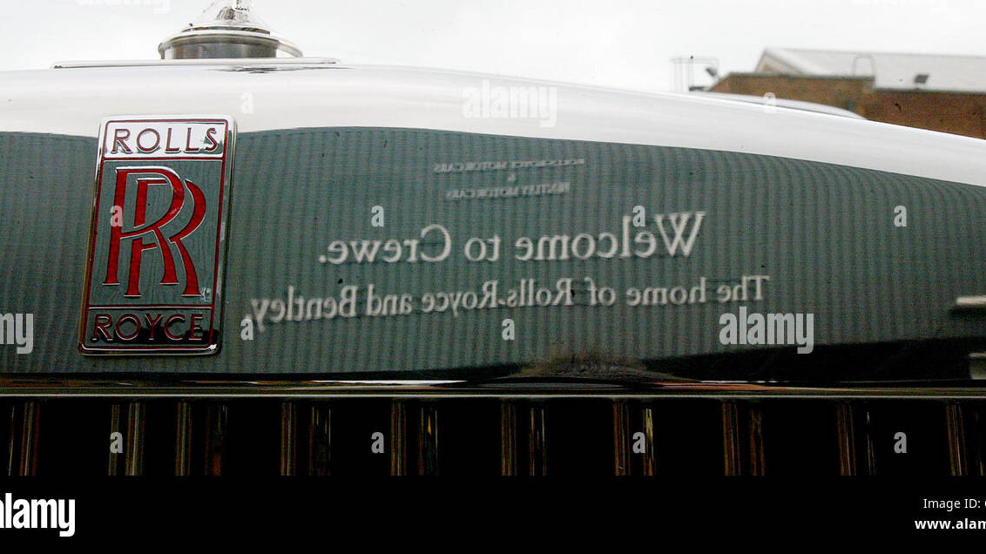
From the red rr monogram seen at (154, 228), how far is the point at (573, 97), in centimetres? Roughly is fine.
13cm
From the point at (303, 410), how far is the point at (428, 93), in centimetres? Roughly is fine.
10cm
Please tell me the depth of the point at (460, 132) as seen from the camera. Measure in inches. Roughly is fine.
18in
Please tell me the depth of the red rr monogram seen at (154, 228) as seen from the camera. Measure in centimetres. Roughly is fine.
45cm
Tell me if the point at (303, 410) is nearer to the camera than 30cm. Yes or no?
no
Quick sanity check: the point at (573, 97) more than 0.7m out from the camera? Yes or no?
no
